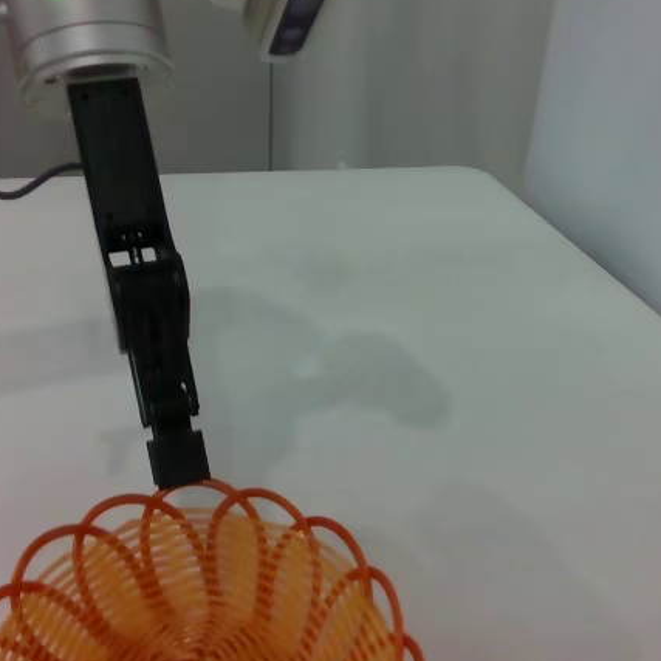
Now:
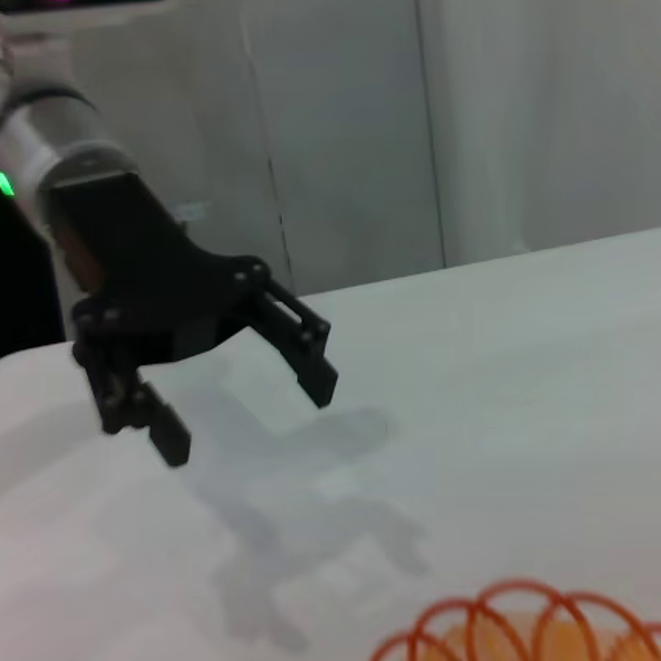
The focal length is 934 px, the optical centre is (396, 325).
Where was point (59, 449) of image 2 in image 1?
out of view
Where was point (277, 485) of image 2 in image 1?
[5, 364]
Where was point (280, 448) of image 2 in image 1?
[17, 328]
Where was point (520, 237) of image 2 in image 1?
[346, 151]
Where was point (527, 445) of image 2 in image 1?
[271, 352]
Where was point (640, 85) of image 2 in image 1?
[469, 17]
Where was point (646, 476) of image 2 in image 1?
[374, 392]
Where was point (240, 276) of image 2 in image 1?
moved
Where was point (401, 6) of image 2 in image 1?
out of view
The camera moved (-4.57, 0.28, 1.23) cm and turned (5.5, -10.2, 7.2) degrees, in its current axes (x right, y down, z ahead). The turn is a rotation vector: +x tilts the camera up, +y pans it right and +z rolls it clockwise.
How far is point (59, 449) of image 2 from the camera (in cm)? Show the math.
Match in image 1: out of view, so can't triangulate
Estimated depth ≈ 58.5 cm
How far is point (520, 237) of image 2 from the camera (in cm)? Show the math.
Match in image 1: (346, 151)
Lens distortion: small
With the camera's turn undone = (346, 151) rotated by (-5.5, 10.2, -7.2) degrees = (496, 239)
Disparity in x = 496 - 520 = -24 px
Pixels from centre = 496 - 396 = 100 px
Depth = (focal length · move right - pixels from centre · move ahead) / disparity = (934 · (-4.57) - 100 · 1.23) / (-24) = (-4268.38 - 123) / (-24) = -4391.38 / (-24) = 183.0 cm
